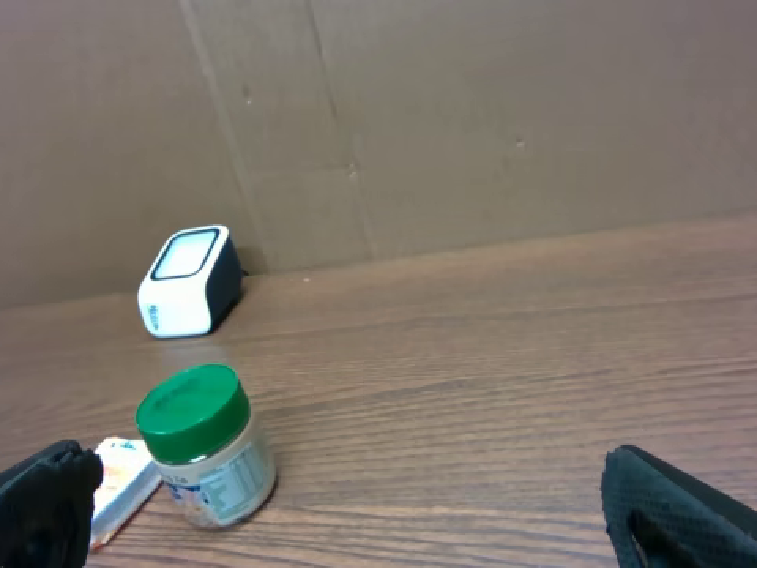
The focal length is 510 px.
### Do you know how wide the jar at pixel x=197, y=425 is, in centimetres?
6.2

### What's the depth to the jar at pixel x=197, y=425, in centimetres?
29.1

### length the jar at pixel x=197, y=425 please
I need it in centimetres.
10.1

